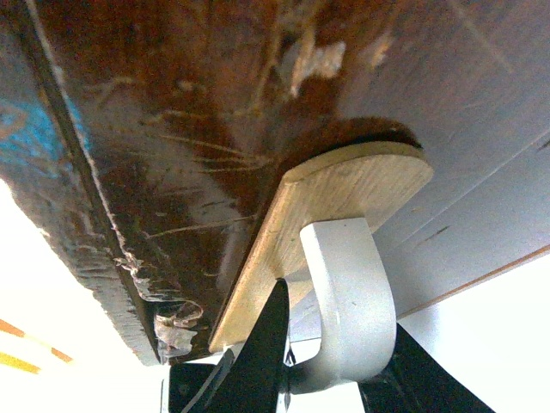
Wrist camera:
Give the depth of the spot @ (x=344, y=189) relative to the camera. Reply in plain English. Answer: The camera depth at the spot @ (x=344, y=189) is 2.3 in.
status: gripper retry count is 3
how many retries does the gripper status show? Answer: the status shows 3 retries.
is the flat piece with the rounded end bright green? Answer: no, the flat piece with the rounded end is tan.
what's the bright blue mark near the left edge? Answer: a patch of blue, probably paint
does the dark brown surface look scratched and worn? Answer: yes, it has plenty of scuffs and scratches on it.
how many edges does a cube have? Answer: a cube has 12 edges.
